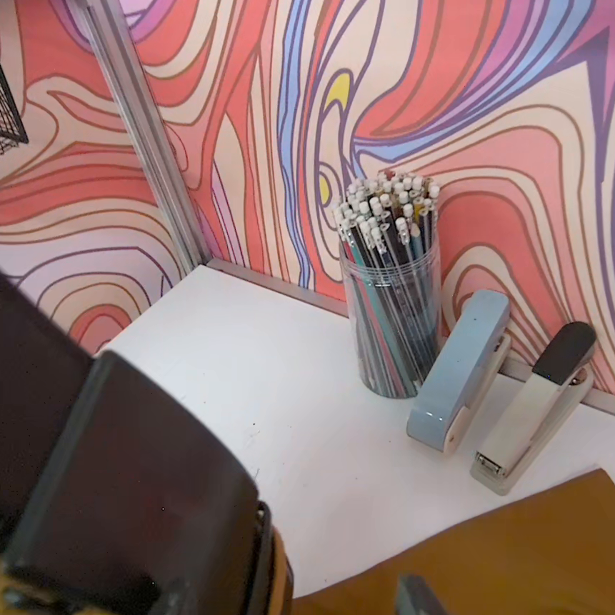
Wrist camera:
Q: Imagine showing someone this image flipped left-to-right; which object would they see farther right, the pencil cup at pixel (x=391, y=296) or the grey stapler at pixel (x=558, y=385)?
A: the pencil cup
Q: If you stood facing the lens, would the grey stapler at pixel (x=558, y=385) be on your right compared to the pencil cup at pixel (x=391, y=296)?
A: no
